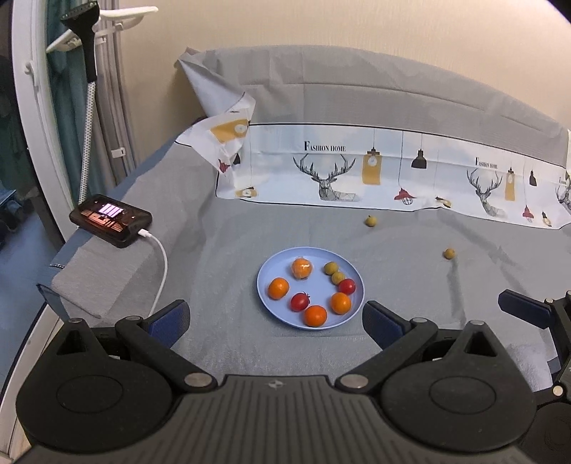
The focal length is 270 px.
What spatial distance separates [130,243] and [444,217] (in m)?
0.764

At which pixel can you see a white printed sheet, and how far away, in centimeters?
(392, 175), 78.0 centimeters

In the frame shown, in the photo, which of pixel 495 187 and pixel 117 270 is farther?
pixel 495 187

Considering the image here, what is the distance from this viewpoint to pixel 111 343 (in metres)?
0.078

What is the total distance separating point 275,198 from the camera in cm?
72.5

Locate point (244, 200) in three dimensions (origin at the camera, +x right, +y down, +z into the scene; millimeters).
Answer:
(-93, -104, 708)

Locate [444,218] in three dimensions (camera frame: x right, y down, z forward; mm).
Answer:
(480, -59, 659)

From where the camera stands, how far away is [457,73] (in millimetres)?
669

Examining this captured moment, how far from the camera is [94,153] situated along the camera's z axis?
72.6cm

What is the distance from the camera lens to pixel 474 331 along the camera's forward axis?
7.4 cm

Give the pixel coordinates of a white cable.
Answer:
(166, 265)

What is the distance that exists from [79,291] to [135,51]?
0.981m

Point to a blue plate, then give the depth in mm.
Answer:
(310, 287), 487 mm

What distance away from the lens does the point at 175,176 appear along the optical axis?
0.503 meters

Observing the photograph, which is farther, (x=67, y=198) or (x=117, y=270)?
(x=67, y=198)

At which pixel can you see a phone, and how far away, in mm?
(110, 220), 350 mm

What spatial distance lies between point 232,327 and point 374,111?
69.6 cm

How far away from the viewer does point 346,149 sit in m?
0.757

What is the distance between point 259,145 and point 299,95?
19.4 cm

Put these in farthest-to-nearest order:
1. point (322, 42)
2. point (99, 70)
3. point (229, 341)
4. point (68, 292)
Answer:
1. point (322, 42)
2. point (99, 70)
3. point (229, 341)
4. point (68, 292)

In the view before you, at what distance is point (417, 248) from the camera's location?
22.76 inches
